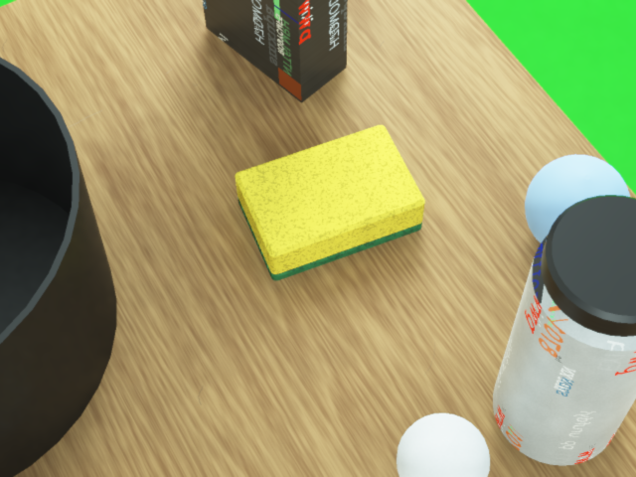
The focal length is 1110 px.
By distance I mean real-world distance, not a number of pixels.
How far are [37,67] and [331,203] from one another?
21.3cm

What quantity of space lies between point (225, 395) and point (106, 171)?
154 millimetres

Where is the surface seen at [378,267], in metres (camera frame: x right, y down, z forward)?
(0.032, 0.016, 0.589)

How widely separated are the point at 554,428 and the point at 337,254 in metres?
0.15

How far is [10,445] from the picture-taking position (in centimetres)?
50.5

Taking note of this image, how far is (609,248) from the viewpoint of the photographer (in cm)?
41.8

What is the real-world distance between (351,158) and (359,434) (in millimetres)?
148

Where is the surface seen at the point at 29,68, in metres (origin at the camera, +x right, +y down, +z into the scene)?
(-0.173, -0.102, 0.664)

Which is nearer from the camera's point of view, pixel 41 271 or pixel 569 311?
pixel 569 311

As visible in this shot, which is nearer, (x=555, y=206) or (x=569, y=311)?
(x=569, y=311)

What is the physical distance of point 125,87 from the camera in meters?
0.66

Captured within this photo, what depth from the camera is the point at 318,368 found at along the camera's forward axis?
559 mm

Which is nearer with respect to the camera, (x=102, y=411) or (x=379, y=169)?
(x=102, y=411)

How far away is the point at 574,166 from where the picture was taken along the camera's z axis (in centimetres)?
55.8

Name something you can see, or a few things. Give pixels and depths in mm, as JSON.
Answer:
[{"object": "sponge", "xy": [329, 202], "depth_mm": 578}, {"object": "jar", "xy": [591, 326], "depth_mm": 412}]

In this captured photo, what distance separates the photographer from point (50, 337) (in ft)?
1.56

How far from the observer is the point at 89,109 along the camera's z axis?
64.7cm

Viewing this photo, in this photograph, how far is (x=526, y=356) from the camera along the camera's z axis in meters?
0.46
